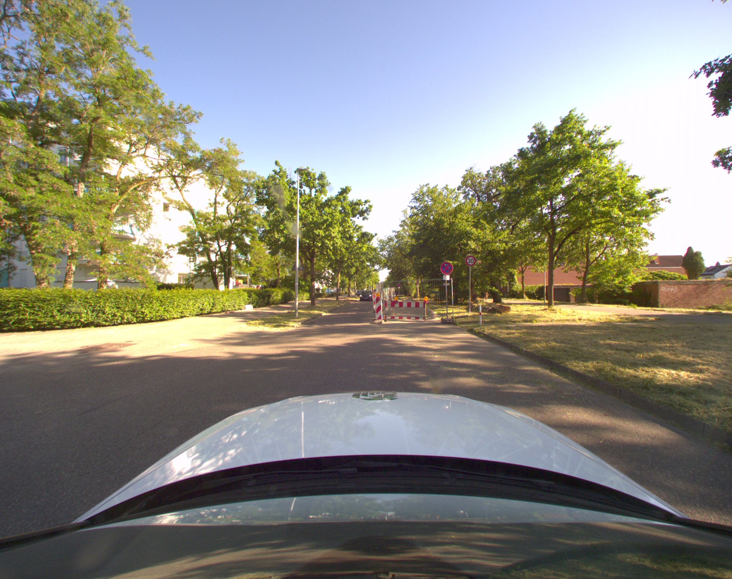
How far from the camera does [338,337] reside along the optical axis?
9.09m

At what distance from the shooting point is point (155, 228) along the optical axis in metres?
29.9

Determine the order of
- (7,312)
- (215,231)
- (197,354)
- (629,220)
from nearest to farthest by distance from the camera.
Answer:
(197,354) → (7,312) → (629,220) → (215,231)

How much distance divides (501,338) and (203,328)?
38.0ft

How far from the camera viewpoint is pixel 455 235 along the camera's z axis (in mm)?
19833

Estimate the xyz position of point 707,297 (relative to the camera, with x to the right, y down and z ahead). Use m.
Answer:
(26.41, 0.76, 21.52)

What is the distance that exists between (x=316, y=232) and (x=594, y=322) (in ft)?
52.1

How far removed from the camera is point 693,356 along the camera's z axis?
524cm

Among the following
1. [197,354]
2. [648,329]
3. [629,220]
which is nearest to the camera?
[197,354]

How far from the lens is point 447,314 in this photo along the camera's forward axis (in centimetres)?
1532

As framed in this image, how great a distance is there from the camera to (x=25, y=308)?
10.1m

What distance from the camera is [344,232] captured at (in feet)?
74.2

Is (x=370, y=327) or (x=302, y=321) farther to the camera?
(x=302, y=321)

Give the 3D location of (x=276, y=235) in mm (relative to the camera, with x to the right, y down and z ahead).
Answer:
(-7495, -4115, 21646)

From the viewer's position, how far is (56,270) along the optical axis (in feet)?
46.5

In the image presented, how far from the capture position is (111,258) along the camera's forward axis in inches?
648

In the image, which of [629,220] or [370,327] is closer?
[370,327]

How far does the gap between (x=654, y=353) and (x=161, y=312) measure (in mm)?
17221

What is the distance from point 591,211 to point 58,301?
23079 millimetres

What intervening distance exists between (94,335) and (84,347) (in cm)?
237

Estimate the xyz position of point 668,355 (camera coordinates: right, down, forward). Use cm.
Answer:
(572, 128, 527)

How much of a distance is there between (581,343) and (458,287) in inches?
789
